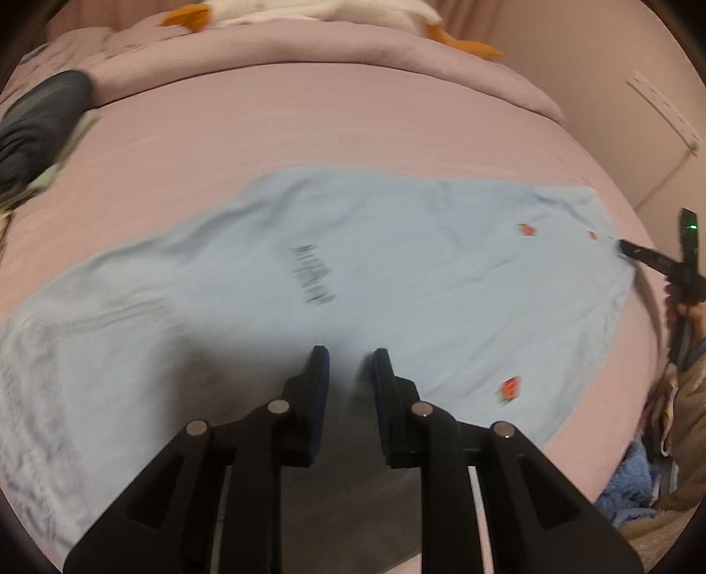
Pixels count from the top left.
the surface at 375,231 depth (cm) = 15.5
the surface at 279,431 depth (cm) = 6.8
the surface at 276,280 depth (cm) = 12.7
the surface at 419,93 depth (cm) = 33.6
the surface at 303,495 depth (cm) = 8.0
